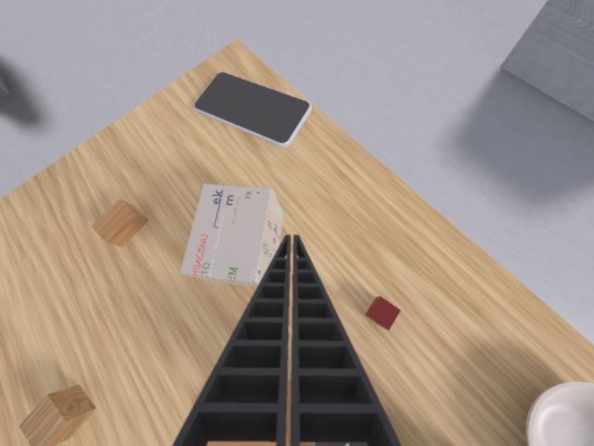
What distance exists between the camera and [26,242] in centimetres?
31.8

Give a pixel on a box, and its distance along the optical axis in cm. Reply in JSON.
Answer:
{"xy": [233, 234], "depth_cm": 21.7}

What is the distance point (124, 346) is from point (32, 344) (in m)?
0.110

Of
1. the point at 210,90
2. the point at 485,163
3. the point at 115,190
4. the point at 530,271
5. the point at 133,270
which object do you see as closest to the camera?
the point at 133,270

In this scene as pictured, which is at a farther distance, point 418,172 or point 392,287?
point 418,172

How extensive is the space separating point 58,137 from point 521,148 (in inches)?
93.16

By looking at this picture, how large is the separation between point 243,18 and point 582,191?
77.83 inches

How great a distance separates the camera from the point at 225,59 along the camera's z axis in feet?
1.261

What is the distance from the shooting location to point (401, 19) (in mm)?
1436

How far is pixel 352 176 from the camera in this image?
29.9 centimetres

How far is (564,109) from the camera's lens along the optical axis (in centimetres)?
115.0

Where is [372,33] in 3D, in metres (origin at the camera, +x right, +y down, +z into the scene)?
(0.428, -1.069, 1.426)

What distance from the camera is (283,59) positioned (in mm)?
1438

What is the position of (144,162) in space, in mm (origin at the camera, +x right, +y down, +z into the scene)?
(-205, -82, 338)

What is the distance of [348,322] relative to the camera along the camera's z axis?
24.8 cm

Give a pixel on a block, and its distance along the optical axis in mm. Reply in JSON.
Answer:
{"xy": [382, 312], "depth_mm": 229}

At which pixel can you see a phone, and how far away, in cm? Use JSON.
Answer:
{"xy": [253, 109], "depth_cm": 33.7}

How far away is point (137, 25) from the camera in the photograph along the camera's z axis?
5.502 ft

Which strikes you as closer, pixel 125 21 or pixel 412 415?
pixel 412 415

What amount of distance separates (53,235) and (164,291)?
0.175 metres
